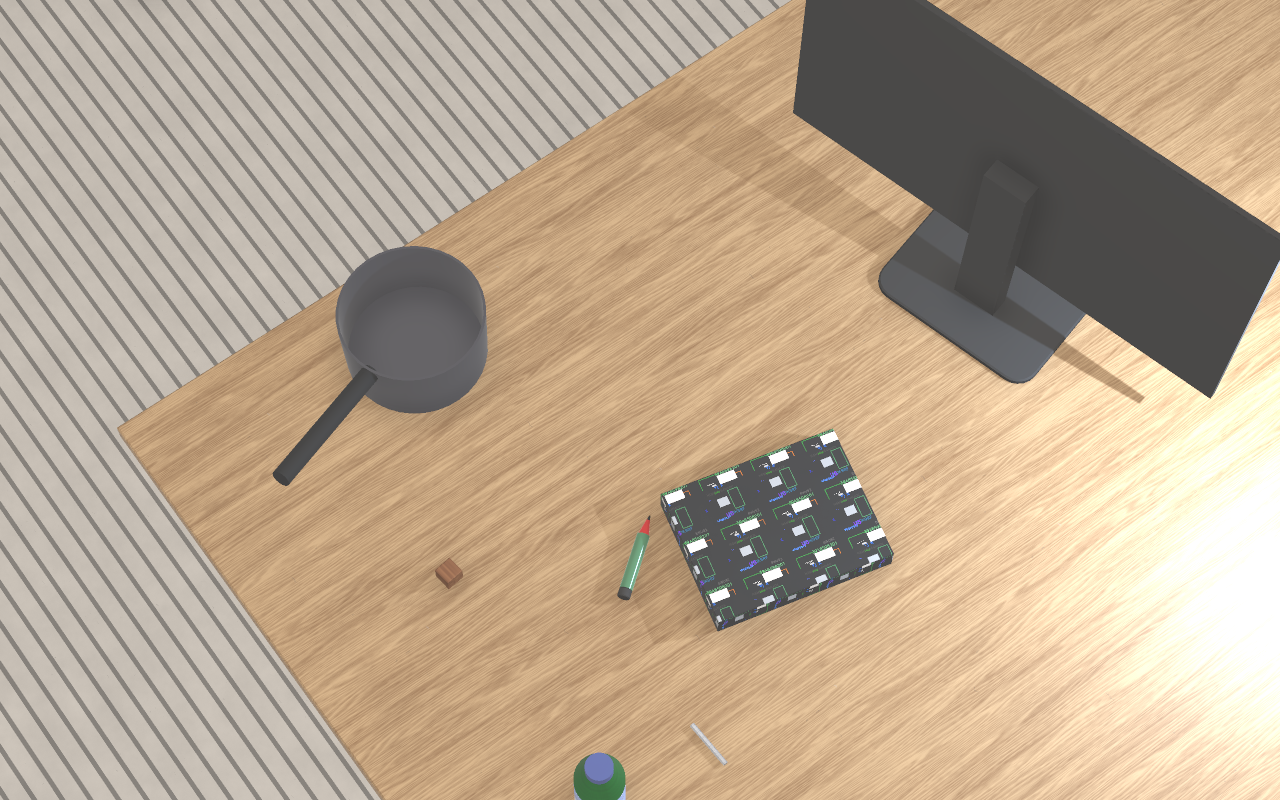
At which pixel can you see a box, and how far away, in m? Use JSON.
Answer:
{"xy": [776, 529], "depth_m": 2.852}

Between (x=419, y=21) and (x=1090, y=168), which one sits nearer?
(x=1090, y=168)

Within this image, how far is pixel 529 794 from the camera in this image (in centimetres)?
275.7

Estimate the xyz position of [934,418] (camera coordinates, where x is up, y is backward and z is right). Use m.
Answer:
(-0.021, -2.945, 0.339)

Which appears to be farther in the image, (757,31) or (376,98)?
(376,98)

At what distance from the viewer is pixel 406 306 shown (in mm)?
2996

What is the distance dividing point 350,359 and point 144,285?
1.11m

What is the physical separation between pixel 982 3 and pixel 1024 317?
1.447 feet

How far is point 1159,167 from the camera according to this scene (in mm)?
2569

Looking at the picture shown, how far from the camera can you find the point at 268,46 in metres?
4.08

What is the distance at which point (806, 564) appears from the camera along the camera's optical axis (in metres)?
2.83

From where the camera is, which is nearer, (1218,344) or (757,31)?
(1218,344)

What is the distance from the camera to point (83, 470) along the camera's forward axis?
377.6 cm

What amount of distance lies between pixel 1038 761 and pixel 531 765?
549mm

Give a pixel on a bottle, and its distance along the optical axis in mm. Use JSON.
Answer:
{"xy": [599, 778], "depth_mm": 2626}

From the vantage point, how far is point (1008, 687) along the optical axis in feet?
9.22

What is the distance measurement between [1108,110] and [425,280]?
33.75 inches

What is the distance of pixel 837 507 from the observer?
2863mm

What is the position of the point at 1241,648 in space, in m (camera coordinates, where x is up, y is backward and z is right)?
(-0.275, -2.831, 0.665)
